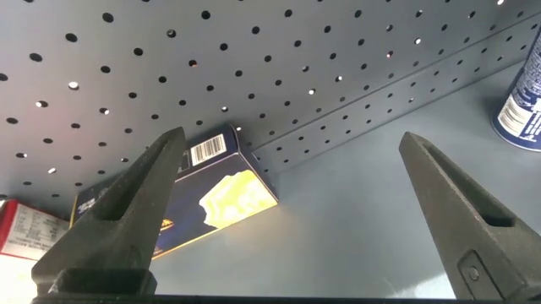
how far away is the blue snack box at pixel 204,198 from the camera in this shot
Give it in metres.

About 0.237 metres.

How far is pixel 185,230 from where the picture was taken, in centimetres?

It's about 27.0 centimetres away.

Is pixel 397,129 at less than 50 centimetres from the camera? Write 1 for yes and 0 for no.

1

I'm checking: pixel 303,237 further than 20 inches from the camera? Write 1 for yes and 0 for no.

0

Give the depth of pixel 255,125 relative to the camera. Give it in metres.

0.244 metres, roughly.

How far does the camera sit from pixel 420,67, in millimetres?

Around 254 millimetres.

